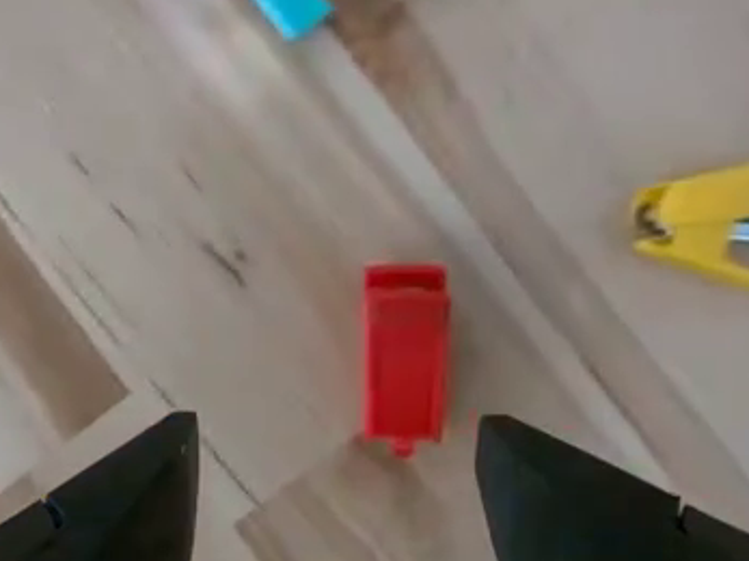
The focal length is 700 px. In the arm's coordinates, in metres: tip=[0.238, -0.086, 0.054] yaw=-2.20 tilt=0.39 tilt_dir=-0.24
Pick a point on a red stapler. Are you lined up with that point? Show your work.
Red stapler: at (406, 352)
Going straight down, the gripper lands at: (365, 428)
Error right in the image ≈ 0.009 m
Error up in the image ≈ 0.016 m
Image right, in the arm's axes = (cos(yaw), sin(yaw)) = (cos(-2.20), sin(-2.20)) = (-0.589, -0.808)
Image up, in the arm's axes = (-sin(yaw), cos(yaw)) = (0.808, -0.589)
Move = error right · image right + error up · image up = 0.009 · (-0.589, -0.808) + 0.016 · (0.808, -0.589) = (0.008, -0.017) m
Goal = tip + move = (0.238, -0.086) + (0.008, -0.017) = (0.246, -0.103) m
Distance to move = √(0.008² + (-0.017)²) = 0.019 m
Lined up (within 0.02 m)? 0.019 < 0.02, so yes
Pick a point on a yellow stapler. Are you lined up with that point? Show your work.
Yellow stapler: at (747, 219)
Going straight down, the gripper lands at: (365, 428)
Error right in the image ≈ 0.077 m
Error up in the image ≈ 0.042 m
Image right, in the arm's axes = (cos(yaw), sin(yaw)) = (cos(-2.20), sin(-2.20)) = (-0.589, -0.808)
Image up, in the arm's axes = (-sin(yaw), cos(yaw)) = (0.808, -0.589)
Move = error right · image right + error up · image up = 0.077 · (-0.589, -0.808) + 0.042 · (0.808, -0.589) = (-0.011, -0.087) m
Goal = tip + move = (0.238, -0.086) + (-0.011, -0.087) = (0.227, -0.173) m
Distance to move = √((-0.011)² + (-0.087)²) = 0.088 m
Lined up (within 0.02 m)? 0.088 ≥ 0.02, so no
